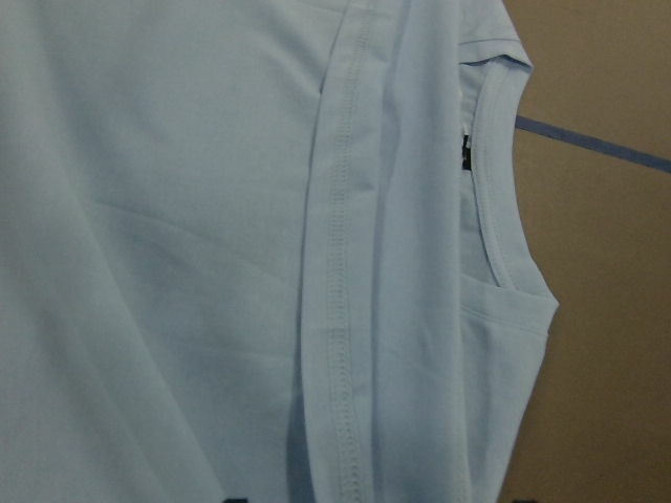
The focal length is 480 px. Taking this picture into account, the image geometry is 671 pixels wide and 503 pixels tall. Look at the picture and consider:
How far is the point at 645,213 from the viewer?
0.907 ft

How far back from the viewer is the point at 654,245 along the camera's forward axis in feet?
0.877

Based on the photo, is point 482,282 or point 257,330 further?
point 482,282

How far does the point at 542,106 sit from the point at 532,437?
0.656ft

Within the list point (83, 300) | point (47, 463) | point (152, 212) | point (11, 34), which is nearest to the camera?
point (47, 463)

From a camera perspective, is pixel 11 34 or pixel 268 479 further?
pixel 11 34

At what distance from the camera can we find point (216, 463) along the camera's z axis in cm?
18.8

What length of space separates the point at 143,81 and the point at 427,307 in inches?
7.68

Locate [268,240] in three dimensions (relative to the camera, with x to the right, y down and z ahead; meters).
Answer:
(-0.033, -0.005, 0.234)

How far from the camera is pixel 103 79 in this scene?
0.263m

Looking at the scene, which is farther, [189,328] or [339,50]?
[339,50]

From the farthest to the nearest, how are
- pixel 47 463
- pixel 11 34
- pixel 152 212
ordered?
pixel 11 34, pixel 152 212, pixel 47 463

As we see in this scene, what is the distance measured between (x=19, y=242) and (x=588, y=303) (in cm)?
27.4

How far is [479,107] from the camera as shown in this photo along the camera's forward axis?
0.293 metres

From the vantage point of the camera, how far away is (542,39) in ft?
1.091

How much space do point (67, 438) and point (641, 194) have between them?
0.315m

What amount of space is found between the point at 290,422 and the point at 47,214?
0.484 ft

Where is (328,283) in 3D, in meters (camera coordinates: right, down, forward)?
(-0.004, 0.016, 0.227)

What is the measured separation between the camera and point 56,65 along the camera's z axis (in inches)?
10.29

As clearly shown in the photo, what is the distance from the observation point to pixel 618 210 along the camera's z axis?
0.275 meters

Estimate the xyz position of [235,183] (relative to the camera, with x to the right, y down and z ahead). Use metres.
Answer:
(-0.051, -0.033, 0.245)

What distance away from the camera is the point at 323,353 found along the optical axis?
0.211 m
